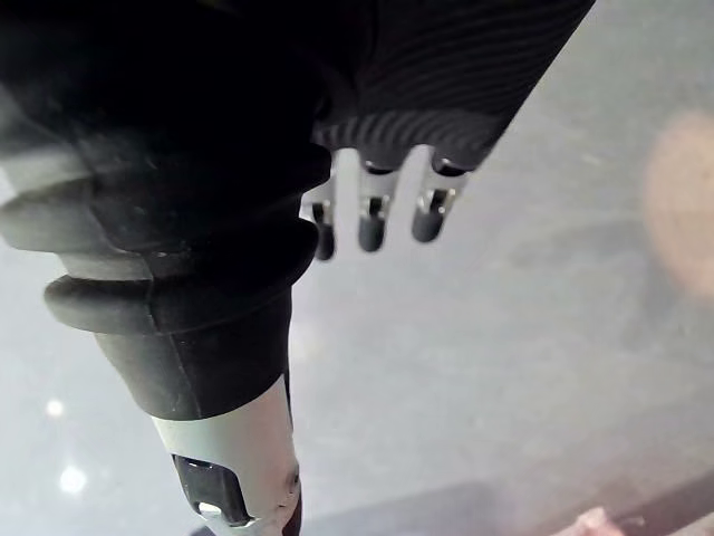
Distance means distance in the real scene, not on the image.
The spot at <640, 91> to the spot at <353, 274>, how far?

Close to 16.4 inches.

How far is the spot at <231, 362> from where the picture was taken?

That's 2.8 inches.

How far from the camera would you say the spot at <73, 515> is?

The camera is 13.4 inches from the spot at <73, 515>.

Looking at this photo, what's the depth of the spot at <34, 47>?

That's 1.4 inches.

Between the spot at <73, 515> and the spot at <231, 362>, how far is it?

Around 17.1 inches, point to point.

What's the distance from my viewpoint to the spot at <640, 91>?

It's 15.9 inches away.

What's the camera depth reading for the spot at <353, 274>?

About 14.9 inches.

